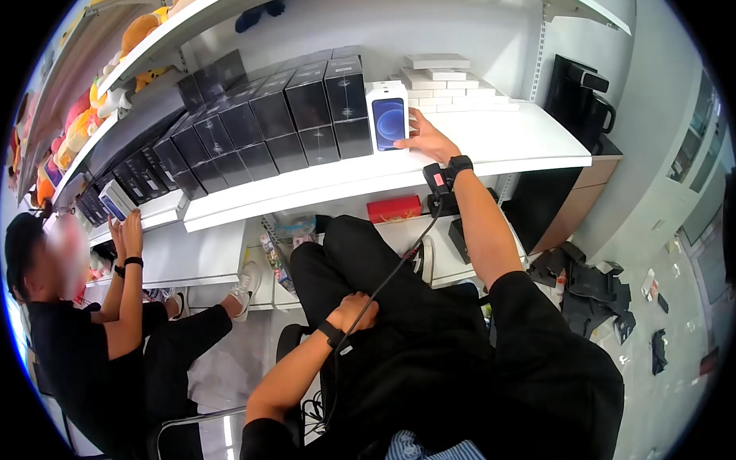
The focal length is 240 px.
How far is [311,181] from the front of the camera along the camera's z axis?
19.50 inches

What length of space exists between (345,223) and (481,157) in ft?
1.336

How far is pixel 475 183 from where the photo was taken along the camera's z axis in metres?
0.368

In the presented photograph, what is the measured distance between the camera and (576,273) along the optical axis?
100.6 cm

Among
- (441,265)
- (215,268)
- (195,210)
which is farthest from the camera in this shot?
(441,265)

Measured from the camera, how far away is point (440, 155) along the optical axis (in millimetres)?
460

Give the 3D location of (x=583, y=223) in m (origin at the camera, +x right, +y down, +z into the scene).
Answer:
(1.354, -0.042, 1.078)

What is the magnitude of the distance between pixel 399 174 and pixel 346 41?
2.975ft

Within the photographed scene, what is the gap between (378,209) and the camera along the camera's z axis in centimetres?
117.3

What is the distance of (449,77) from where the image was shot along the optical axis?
0.561 metres

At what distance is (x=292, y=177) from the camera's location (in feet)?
1.686

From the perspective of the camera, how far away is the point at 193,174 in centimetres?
49.3

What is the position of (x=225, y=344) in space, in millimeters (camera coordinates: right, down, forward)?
(-814, 648, 1097)

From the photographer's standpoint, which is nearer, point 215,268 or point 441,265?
point 215,268

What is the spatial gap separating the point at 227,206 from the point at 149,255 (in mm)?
830

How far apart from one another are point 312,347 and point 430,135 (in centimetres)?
46.5

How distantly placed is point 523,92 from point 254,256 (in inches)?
57.86

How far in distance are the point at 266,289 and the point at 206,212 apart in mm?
658

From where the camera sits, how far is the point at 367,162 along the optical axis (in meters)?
0.519

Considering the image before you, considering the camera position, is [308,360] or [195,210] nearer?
[308,360]

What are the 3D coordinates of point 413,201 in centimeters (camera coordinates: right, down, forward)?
(21.5, -13.3, 113.4)

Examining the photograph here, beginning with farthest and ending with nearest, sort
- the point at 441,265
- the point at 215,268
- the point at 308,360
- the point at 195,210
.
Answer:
the point at 441,265, the point at 215,268, the point at 195,210, the point at 308,360

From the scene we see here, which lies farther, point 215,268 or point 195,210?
point 215,268
